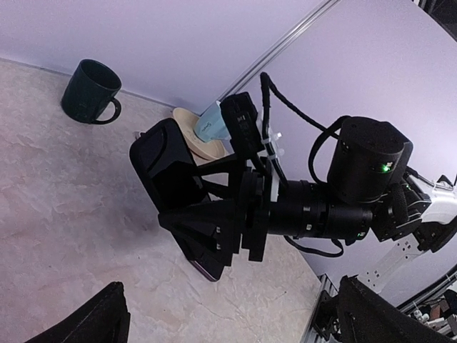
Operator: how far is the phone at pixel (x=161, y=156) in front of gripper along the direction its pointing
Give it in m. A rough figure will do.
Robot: 0.15 metres.
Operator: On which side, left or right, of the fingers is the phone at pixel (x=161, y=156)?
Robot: Left.
